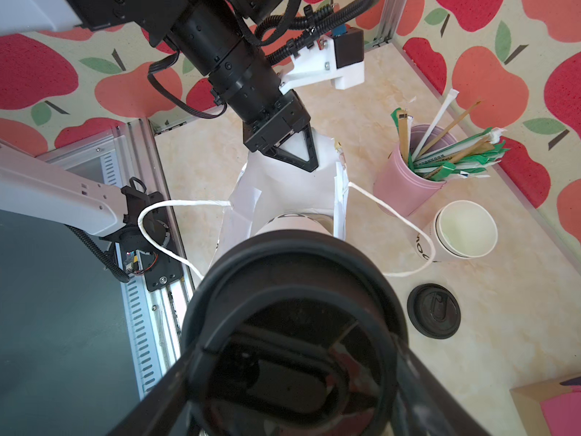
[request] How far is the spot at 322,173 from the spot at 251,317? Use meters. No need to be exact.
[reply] 0.26 m
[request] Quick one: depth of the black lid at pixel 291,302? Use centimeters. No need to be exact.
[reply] 8 cm
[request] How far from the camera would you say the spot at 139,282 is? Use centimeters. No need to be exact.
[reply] 51 cm
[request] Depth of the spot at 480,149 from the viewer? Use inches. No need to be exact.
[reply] 13 in
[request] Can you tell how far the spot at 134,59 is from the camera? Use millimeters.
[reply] 513 mm
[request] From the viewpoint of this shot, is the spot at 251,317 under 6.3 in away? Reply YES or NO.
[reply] YES
